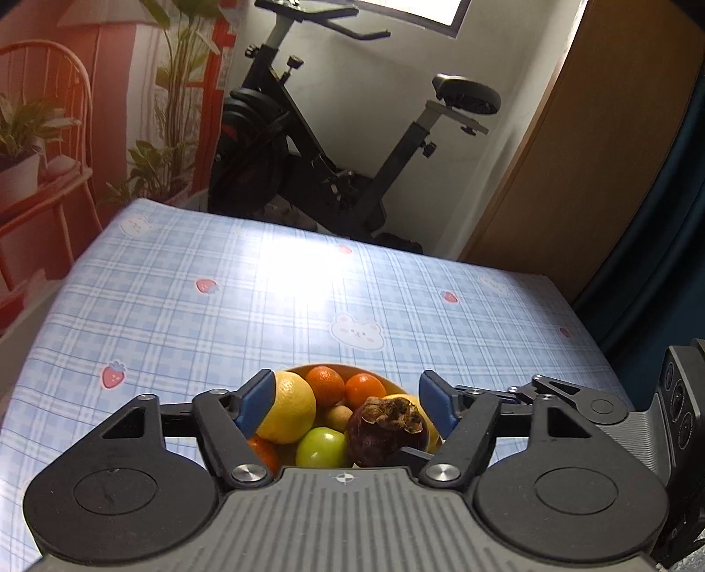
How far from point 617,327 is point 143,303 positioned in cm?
86.8

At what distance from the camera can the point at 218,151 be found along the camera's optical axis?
1040mm

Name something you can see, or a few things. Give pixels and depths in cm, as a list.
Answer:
- lemon (288,411): 21.4 cm
- tablecloth (272,303): 35.7 cm

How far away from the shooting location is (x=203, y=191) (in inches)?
40.98

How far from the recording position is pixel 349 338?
0.353 meters

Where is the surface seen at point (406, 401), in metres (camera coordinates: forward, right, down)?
(0.209, 0.035, 0.067)

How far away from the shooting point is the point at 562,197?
571mm

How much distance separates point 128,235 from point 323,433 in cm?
36.4

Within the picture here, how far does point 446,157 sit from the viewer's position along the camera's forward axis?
1134 millimetres

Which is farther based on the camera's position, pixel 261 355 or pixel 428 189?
pixel 428 189

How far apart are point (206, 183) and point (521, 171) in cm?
98.8

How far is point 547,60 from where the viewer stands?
0.614 meters

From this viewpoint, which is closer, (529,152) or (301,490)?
(301,490)

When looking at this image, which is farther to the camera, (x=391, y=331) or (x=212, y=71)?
(x=212, y=71)

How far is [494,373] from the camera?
0.378 metres

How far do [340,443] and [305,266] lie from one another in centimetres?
25.8

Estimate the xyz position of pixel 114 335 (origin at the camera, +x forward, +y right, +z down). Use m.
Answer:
(0.259, -0.232, 0.035)

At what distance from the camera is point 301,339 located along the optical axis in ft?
1.091
